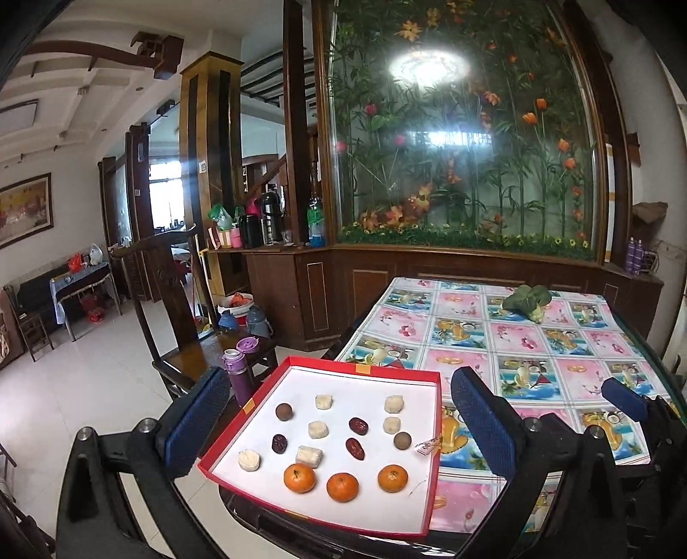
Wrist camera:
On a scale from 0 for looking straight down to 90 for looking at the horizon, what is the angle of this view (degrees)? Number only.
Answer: 72
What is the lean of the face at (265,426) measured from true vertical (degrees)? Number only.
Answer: 88
